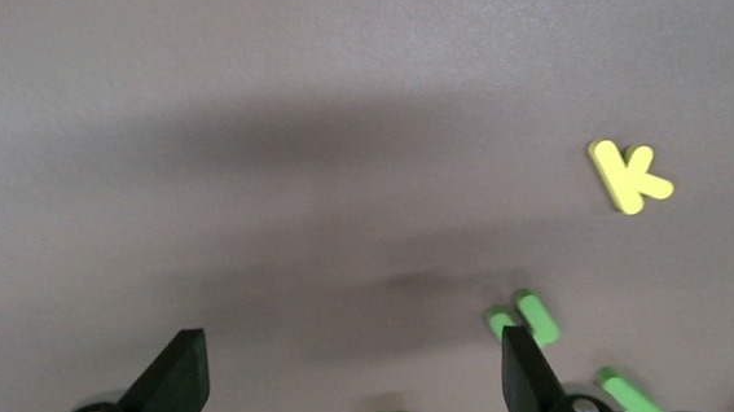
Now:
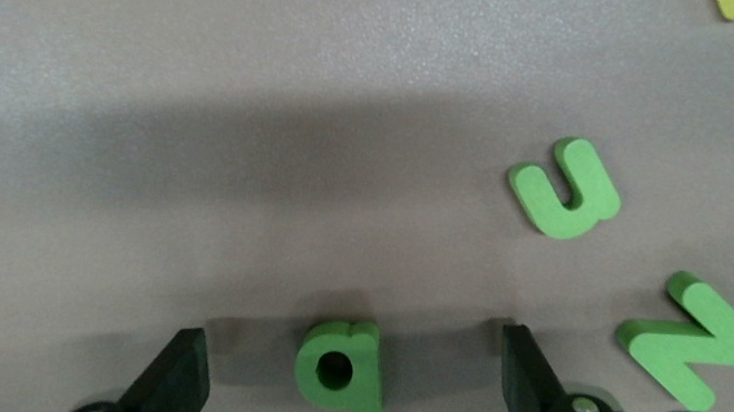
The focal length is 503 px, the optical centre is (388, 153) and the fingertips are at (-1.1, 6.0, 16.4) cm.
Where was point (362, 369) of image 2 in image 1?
out of view
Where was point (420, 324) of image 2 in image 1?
[438, 411]
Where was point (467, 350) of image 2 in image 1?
out of view
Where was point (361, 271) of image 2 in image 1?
[392, 377]
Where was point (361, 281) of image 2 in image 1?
[395, 387]
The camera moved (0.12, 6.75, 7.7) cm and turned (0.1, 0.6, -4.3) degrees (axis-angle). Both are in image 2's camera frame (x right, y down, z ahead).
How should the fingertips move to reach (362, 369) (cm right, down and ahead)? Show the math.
In image 1: out of view, so can't triangulate
Depth by eye ≈ 13.9 cm
Right of the camera = (x − centre x) × depth ÷ focal length = (362 − 388) × 13.9 ÷ 503 = -0.7 cm
Down from the camera = (y − centre y) × depth ÷ focal length = (369 − 153) × 13.9 ÷ 503 = 6.0 cm
From the fingertips = (right, down, depth) − fingertips = (-0.7, 6.0, 13.9) − (-1.1, 6.0, 16.4) = (0.4, 0.0, -2.5) cm
Would the fingertips close on that exact spot? yes
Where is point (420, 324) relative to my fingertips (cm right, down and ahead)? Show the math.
In image 1: (438, 411)
Lens distortion: small
Without the rotation = (438, 411) rotated by (-0.1, -0.6, 4.3) degrees = (413, 415)
Disparity in y = 415 − 324 = 91 px
Pixels from centre = 415 − 153 = 262 px
Depth = (focal length × move down − pixels from centre × move ahead) ÷ disparity = (503 × 6.75 − 262 × 7.7) ÷ 91 = (3395.25 − 2017.4) ÷ 91 = 1377.85 ÷ 91 = 15.1 cm
Right of the camera = (x − centre x) × depth ÷ focal length = (420 − 388) × 15.1 ÷ 503 = 1.0 cm
Down from the camera = (y − centre y) × depth ÷ focal length = (324 − 153) × 15.1 ÷ 503 = 5.1 cm
From the fingertips = (right, down, depth) − fingertips = (1.0, 5.1, 15.1) − (-1.1, 6.0, 16.4) = (2.1, -0.9, -1.3) cm
Would the fingertips close on that exact spot? maybe
